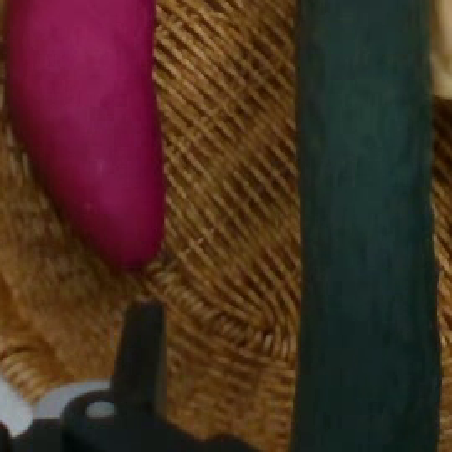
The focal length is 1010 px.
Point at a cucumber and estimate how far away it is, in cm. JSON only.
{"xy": [367, 377], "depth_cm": 23.1}
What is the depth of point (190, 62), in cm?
34.4
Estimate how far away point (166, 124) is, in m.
0.341
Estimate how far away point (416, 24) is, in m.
0.284
